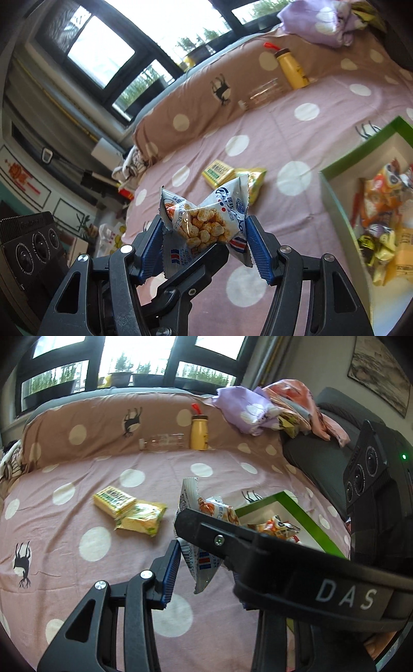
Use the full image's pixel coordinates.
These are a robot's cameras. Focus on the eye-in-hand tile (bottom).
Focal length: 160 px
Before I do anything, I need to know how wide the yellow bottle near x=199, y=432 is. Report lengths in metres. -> approximately 0.062 m
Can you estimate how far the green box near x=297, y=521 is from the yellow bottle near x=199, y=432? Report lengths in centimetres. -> approximately 44.4 cm
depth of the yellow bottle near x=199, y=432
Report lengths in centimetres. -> approximately 54.3 cm
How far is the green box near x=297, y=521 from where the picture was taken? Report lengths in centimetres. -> approximately 35.4 cm
